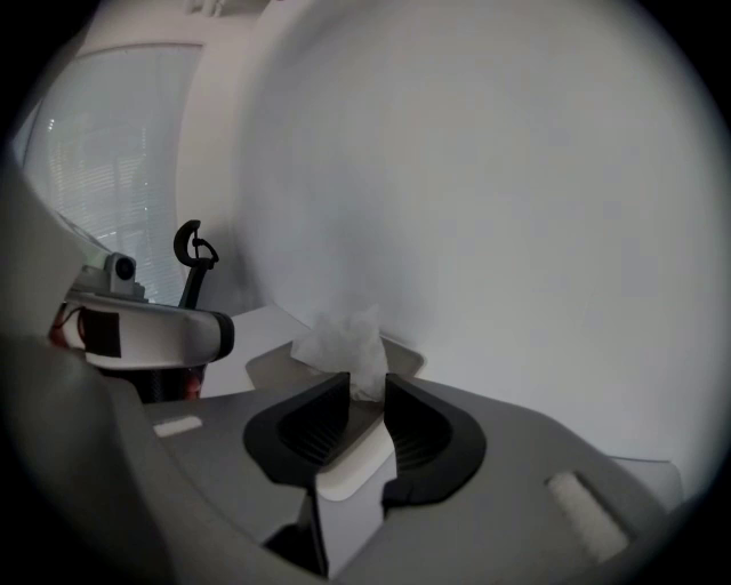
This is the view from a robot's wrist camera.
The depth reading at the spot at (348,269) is 21.8 cm.
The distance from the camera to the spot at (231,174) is 60.1 cm.
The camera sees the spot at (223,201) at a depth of 72.9 cm.
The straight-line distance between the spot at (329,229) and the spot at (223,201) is 99.0 cm.
